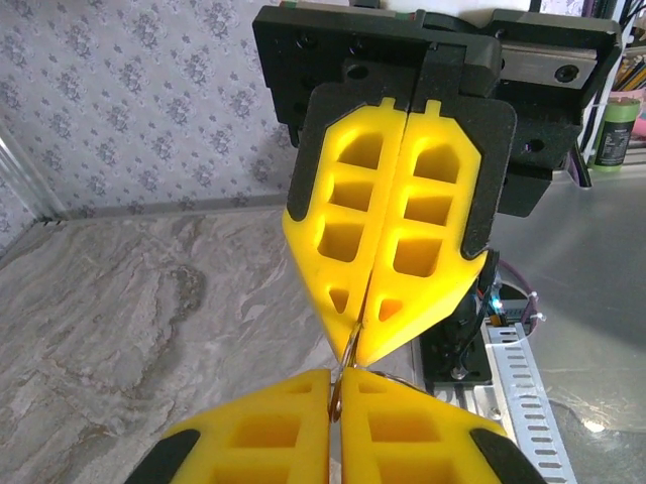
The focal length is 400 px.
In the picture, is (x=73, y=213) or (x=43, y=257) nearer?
(x=43, y=257)

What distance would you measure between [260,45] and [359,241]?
0.224 ft

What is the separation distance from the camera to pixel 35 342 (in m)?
0.544

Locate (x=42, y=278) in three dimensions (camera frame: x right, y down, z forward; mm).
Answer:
(-471, 60, 648)

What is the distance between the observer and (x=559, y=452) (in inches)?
14.04

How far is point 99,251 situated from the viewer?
0.682m

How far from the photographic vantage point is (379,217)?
97mm

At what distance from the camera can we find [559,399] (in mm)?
390

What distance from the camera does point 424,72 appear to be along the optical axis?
101 millimetres

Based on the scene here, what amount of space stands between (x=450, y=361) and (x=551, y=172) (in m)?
0.334

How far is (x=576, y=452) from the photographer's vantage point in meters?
0.355

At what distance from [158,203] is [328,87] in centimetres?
79.9

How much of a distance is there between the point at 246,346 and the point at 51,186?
0.618 metres

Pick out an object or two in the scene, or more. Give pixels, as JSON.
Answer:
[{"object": "keyring", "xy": [348, 358]}]

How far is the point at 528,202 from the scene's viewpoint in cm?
14.5

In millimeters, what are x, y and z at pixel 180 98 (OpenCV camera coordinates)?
(-251, -245, 668)

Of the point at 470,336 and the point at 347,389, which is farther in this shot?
the point at 470,336

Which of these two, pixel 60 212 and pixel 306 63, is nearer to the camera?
pixel 306 63
